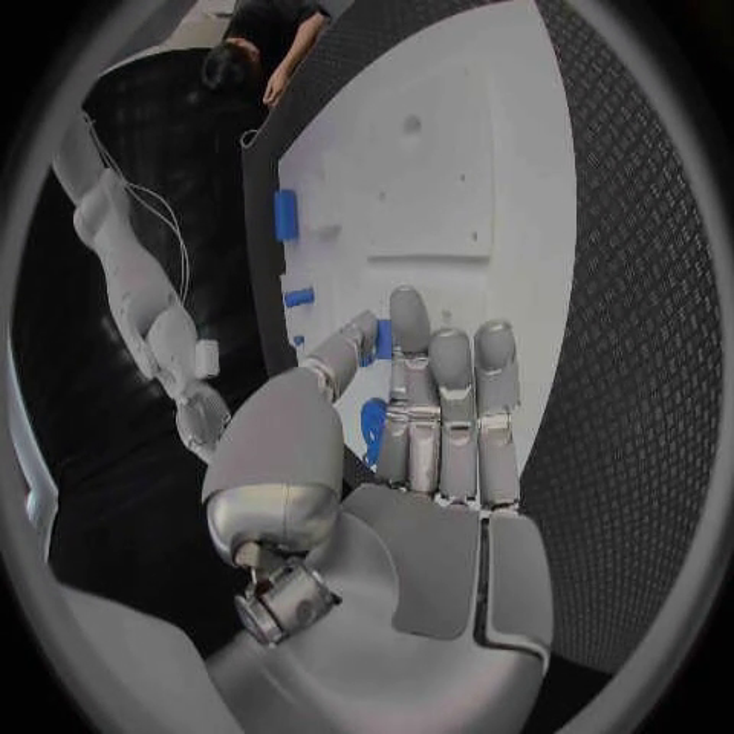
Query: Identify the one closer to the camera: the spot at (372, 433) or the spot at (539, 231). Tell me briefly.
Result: Should be the spot at (539, 231).
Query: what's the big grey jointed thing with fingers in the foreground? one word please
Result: hand
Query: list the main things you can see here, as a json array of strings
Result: ["robot hand", "robot arm", "white work surface", "white plate with holes", "blue parts", "white cable", "person with dark hair", "black textured surface"]
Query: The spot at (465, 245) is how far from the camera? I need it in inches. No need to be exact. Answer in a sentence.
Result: It's roughly 5 inches from the lens.
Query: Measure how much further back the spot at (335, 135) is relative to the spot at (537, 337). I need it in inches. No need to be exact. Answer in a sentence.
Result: The spot at (335, 135) sits 3 inches further back.
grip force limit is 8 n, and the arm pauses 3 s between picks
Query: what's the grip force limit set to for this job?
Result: 8 n
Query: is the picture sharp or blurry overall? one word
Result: blurry
